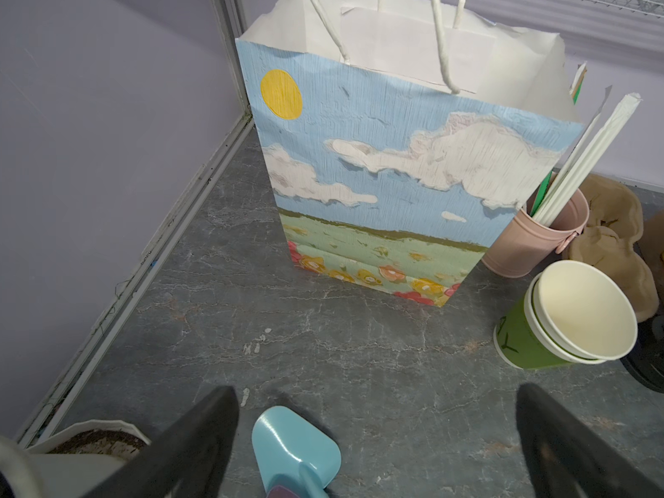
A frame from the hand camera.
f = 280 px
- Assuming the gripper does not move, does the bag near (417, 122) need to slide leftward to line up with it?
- Yes.
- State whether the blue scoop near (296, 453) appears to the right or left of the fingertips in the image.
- Left.
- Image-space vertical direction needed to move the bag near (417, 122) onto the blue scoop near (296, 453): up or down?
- Down.
